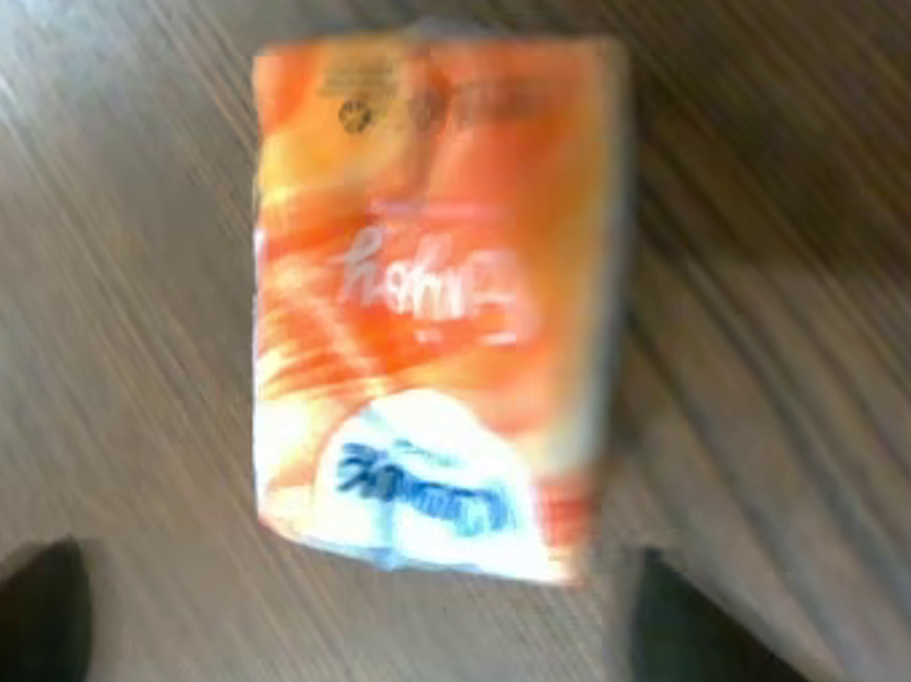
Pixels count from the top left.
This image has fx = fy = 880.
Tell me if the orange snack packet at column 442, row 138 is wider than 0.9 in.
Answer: Yes.
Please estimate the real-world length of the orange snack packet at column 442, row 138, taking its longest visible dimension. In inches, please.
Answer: 3 in.
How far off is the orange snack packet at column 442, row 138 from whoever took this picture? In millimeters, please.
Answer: 117 mm.
